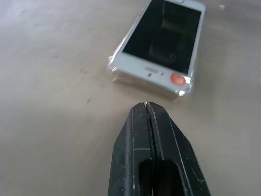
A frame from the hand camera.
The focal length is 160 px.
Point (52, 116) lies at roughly 4 inches from the camera.
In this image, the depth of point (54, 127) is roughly 4 inches.
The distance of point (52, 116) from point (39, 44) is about 3 inches.
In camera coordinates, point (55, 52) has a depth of 5 inches.
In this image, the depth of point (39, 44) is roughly 5 inches.
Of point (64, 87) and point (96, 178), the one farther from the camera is point (64, 87).
